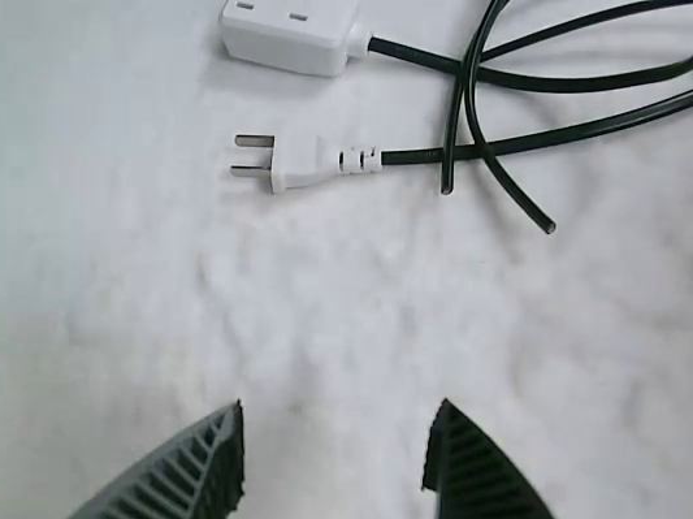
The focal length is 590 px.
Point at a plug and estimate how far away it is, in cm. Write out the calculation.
Position in the image: (295, 35)
Opposite edges: (222, 38), (369, 38)
Apparent size = 369 - 222 = 147 px
Actual size: about 5.5 cm
Distance from the camera = focal length * actual size / apparent size = 590 * 5.5 / 147 = 22.1 cm
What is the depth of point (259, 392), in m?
0.189
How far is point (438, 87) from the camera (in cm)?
21.3
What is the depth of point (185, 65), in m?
0.243
